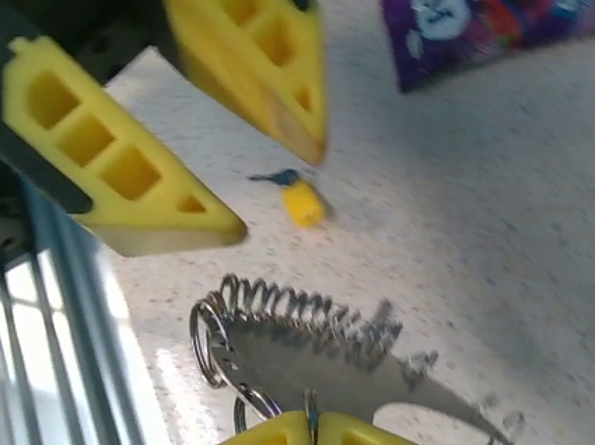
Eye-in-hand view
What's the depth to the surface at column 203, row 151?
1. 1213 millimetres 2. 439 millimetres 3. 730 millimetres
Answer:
2
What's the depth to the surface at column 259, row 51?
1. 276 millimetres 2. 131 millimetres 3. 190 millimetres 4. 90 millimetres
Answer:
2
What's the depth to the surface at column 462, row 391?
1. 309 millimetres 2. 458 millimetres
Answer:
1
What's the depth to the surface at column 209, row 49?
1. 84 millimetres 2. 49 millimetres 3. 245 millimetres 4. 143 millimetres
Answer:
4
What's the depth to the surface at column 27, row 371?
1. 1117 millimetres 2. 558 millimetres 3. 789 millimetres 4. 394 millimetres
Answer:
4
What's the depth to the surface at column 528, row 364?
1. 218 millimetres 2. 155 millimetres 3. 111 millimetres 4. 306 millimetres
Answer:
4
